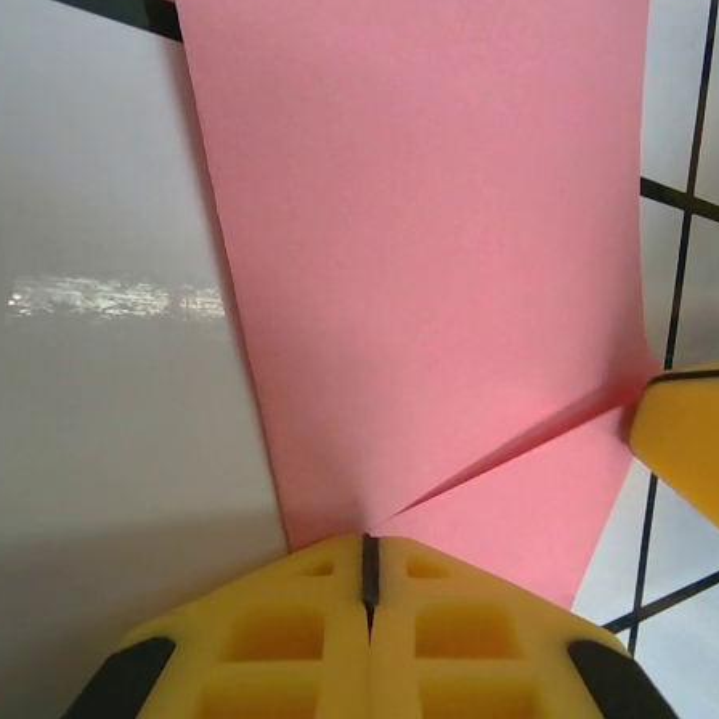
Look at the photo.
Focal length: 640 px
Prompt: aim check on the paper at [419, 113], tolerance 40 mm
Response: No.

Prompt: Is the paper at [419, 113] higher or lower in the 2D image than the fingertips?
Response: Higher.

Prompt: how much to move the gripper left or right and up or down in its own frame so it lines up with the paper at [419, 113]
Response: 7 mm right; 60 mm up.

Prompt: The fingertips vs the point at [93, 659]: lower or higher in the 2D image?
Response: Higher.

